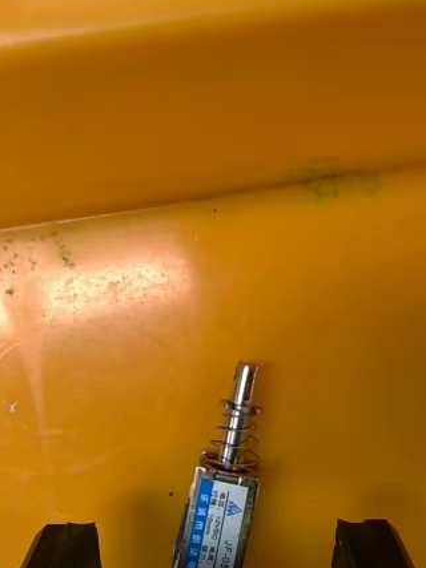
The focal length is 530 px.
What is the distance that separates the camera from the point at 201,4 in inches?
2.41

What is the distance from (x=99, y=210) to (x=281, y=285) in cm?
4.6

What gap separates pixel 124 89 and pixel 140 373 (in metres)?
0.070

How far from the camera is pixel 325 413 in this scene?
12.1 centimetres

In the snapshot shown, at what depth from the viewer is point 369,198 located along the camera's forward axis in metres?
0.125

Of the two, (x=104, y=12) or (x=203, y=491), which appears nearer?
(x=104, y=12)

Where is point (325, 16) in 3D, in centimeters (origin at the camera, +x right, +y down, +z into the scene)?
(1.4, -3.2, 6.3)

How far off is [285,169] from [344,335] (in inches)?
1.61

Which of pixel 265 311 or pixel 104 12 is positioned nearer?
pixel 104 12

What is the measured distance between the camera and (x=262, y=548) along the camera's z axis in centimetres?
11.9

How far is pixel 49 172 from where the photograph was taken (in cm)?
9.8

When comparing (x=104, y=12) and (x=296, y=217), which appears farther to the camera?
(x=296, y=217)

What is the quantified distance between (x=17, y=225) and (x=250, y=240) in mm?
56

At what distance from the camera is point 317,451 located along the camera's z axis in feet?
0.395

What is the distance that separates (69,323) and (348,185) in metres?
0.074

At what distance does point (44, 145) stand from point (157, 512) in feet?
0.278

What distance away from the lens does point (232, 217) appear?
12.6 centimetres

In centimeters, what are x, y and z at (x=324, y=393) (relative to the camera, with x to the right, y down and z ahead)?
(2.6, 2.6, 12.2)

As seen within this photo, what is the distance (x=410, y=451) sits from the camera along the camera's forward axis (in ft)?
0.392

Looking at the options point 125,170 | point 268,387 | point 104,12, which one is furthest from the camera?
point 268,387

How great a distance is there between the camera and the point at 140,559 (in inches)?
4.73

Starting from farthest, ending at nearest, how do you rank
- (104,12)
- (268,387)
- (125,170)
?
(268,387)
(125,170)
(104,12)

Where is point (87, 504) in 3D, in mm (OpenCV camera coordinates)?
(-29, 52, 122)
